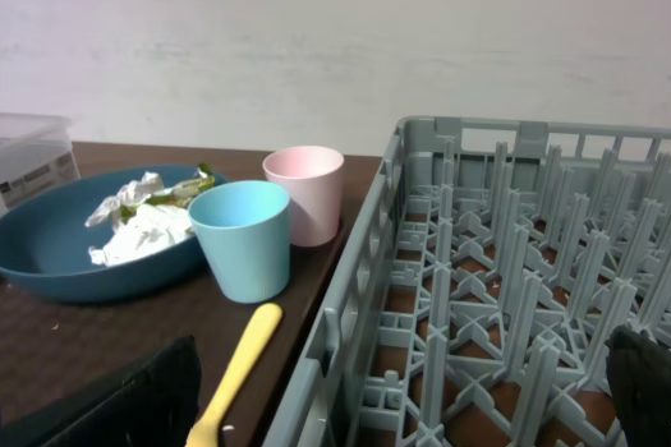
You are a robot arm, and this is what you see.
**The small bowl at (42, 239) — how far ahead of the fingertips along the approach axis?
a: 138 mm
b: 272 mm**
b: 272 mm

**For alignment with the small bowl, is a left correction of the hand required?
a: No
b: Yes**
b: Yes

